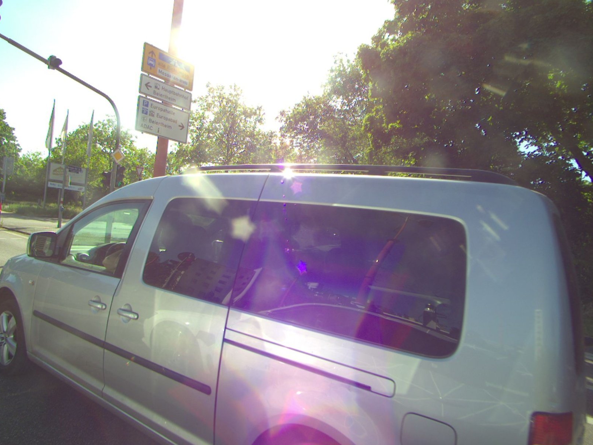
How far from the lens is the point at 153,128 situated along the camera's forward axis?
12761 millimetres

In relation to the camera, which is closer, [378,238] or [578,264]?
[578,264]

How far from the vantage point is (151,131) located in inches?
500

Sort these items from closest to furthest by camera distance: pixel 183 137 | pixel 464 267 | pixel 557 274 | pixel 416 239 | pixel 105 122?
pixel 557 274 → pixel 464 267 → pixel 416 239 → pixel 183 137 → pixel 105 122

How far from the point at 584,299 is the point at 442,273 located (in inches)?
17.0

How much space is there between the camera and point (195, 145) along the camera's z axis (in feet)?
119

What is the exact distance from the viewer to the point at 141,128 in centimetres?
1240

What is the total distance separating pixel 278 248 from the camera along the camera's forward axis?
1.80 metres

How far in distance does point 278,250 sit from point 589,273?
119 cm

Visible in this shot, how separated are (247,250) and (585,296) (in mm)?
1386

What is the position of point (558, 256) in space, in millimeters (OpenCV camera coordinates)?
(814, 102, 1160)

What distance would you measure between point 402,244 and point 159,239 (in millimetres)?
1449

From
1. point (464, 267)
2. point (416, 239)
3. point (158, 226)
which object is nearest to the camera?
point (464, 267)

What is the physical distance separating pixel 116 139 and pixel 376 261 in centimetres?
4230

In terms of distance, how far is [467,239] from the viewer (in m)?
1.37

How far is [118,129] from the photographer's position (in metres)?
39.8

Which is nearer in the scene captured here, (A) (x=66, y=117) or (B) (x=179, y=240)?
(B) (x=179, y=240)

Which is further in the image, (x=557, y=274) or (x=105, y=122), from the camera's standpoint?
(x=105, y=122)

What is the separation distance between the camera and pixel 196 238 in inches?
86.9

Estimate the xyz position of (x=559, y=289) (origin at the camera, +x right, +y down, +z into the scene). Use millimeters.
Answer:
(783, 191, 1109)

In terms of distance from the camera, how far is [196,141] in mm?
33802

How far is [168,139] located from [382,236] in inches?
513

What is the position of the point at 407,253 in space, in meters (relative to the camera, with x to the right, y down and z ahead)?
(0.44, 0.12, 1.49)
